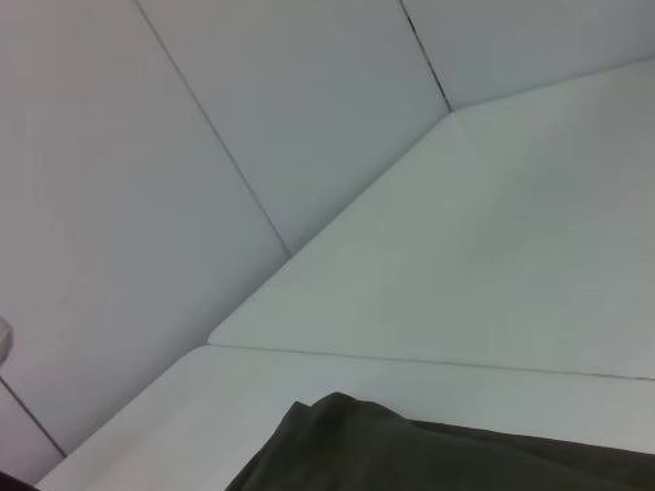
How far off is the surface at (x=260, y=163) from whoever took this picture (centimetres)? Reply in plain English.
Measured from the camera, the surface at (x=260, y=163) is 107.3 centimetres away.
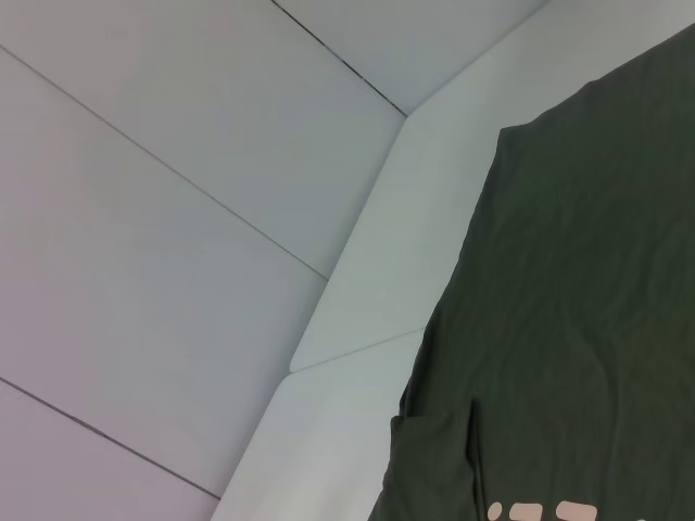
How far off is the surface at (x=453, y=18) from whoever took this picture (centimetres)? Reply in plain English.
Measured from the camera, the surface at (x=453, y=18) is 109.3 centimetres away.
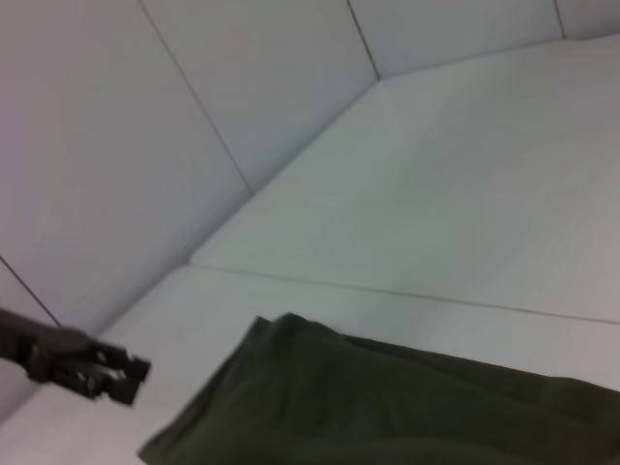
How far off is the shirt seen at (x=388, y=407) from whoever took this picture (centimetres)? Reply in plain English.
Measured from the camera, the shirt seen at (x=388, y=407) is 48.7 centimetres away.
